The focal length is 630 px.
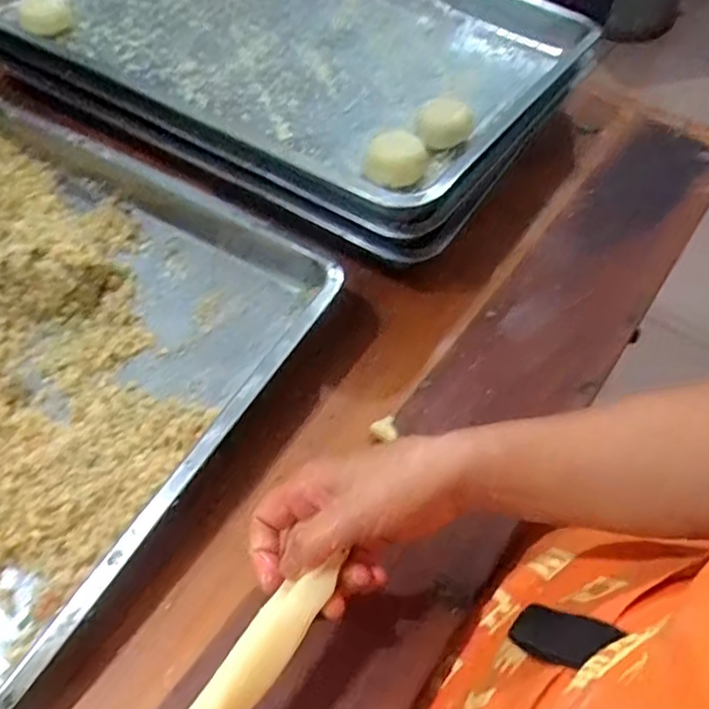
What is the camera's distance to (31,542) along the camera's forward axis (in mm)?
415

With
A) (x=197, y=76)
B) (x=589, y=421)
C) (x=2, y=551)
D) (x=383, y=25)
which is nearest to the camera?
(x=589, y=421)

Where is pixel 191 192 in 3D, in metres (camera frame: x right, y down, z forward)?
(-0.142, -0.142, 0.551)

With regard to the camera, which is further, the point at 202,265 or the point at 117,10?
the point at 117,10

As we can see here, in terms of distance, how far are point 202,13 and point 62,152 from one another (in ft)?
0.784

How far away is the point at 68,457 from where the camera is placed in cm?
44.4

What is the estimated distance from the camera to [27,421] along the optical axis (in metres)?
0.467

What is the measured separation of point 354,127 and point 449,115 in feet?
0.291

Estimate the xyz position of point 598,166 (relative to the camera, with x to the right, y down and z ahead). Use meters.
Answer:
(0.298, -0.230, 0.768)

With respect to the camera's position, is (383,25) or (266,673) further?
(383,25)

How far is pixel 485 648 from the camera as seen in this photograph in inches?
16.36

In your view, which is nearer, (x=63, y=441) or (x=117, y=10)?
(x=63, y=441)

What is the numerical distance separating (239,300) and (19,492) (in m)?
0.218

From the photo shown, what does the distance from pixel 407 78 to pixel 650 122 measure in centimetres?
26.3

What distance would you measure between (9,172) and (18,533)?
38.4cm

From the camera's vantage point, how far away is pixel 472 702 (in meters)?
0.379

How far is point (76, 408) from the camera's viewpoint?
0.475 m

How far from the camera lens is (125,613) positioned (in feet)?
1.351

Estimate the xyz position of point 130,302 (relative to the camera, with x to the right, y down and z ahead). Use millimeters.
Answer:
(-192, -45, 540)

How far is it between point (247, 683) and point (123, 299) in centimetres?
33.9

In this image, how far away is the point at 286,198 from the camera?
55.6 cm

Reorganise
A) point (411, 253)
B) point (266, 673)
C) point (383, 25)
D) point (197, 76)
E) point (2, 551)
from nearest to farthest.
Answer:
point (266, 673) < point (2, 551) < point (411, 253) < point (197, 76) < point (383, 25)

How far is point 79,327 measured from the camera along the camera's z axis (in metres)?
0.522
